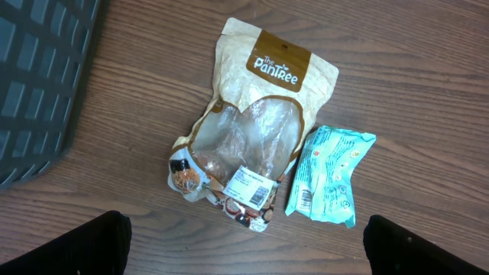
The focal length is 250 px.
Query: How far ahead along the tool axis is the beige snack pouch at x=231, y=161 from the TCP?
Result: 16.4 centimetres.
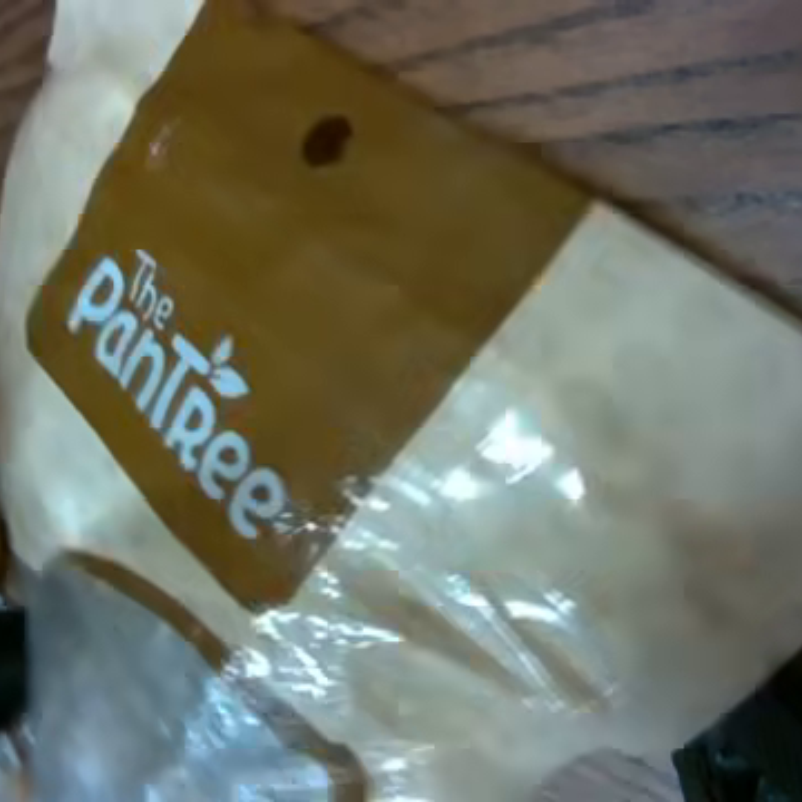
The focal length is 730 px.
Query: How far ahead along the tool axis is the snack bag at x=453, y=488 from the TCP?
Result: 0.9 centimetres.
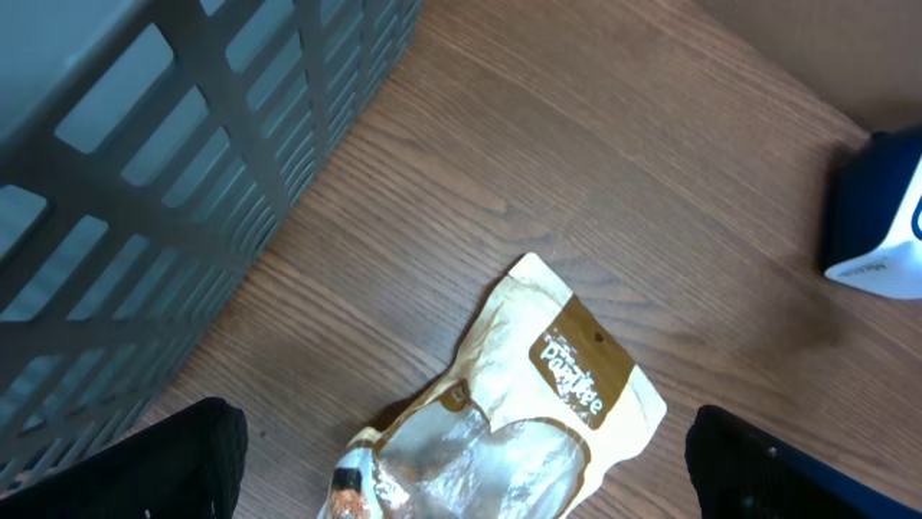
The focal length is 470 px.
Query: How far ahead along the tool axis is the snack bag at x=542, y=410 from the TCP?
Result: 15.2 centimetres.
